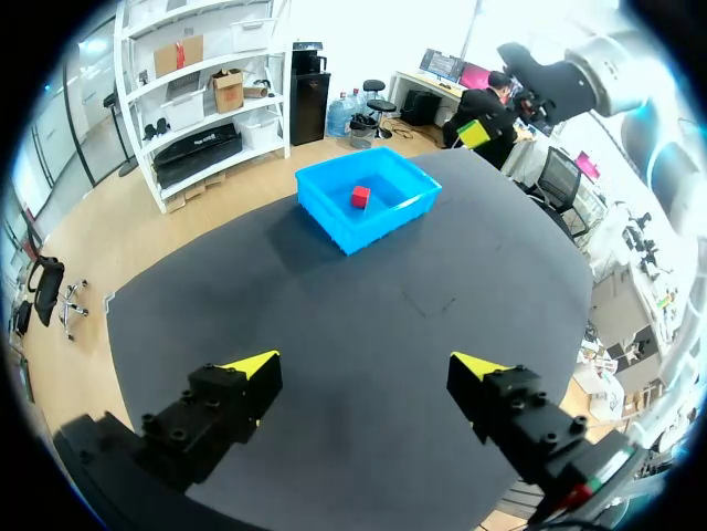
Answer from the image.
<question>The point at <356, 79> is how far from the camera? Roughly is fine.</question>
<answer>174 cm.</answer>
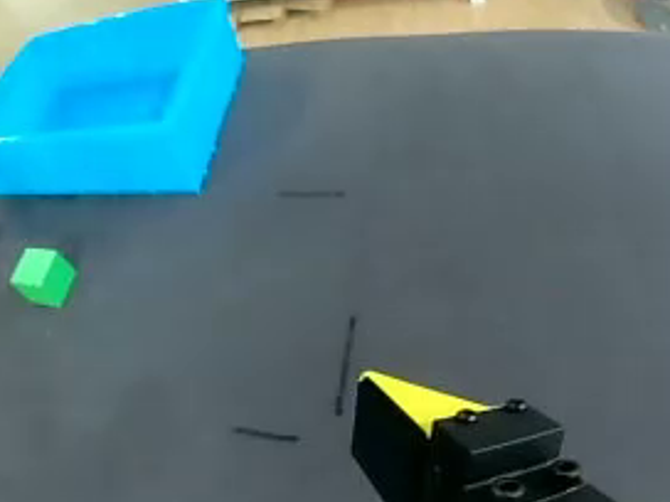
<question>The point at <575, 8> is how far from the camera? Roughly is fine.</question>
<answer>158 cm.</answer>
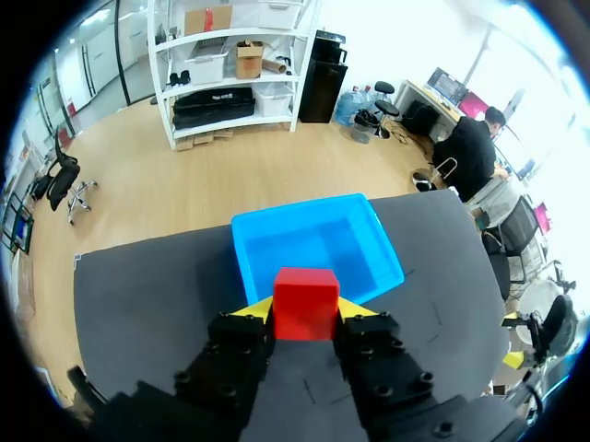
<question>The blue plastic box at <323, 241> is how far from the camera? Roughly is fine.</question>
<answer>35 cm.</answer>
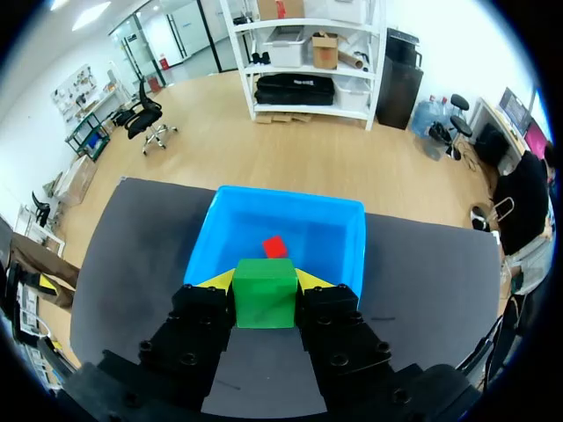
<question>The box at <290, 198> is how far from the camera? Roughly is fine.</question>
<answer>27 cm.</answer>
